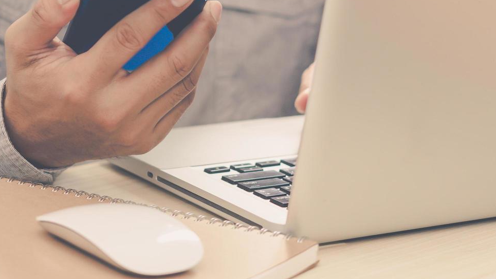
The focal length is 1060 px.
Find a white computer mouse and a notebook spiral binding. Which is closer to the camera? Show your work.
White computer mouse: pixel (128, 237), depth ≈ 55.1 cm
Notebook spiral binding: pixel (123, 201), depth ≈ 63.9 cm
Comparison: 55.1 < 63.9
Closer to the camera: white computer mouse
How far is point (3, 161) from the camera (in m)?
0.70
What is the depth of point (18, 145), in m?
0.71
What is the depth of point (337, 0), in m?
0.57
